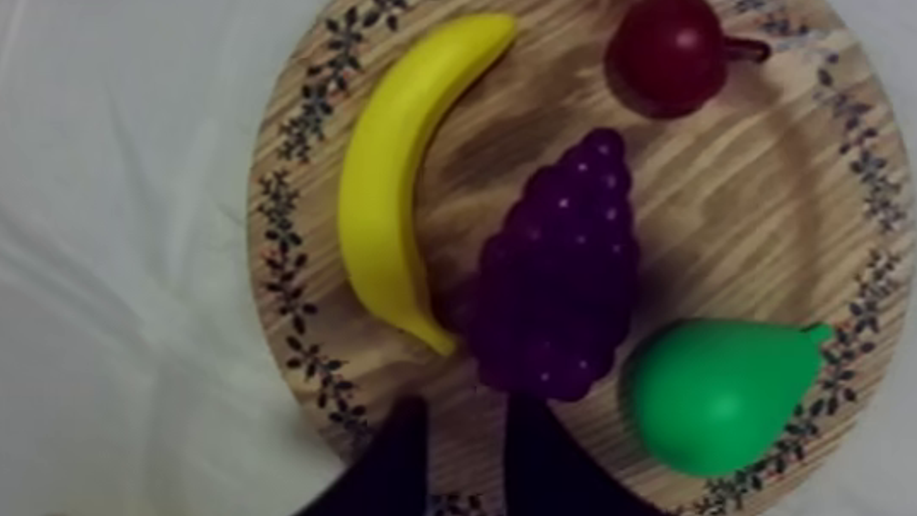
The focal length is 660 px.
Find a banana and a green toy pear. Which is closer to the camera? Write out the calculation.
Banana: pixel (451, 57), depth ≈ 27.0 cm
Green toy pear: pixel (721, 376), depth ≈ 24.0 cm
Compare the depths: 24.0 < 27.0
Closer: green toy pear
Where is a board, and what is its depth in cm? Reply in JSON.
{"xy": [774, 175], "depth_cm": 27.5}
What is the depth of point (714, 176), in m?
0.282
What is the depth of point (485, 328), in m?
0.263
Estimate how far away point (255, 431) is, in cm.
35.4
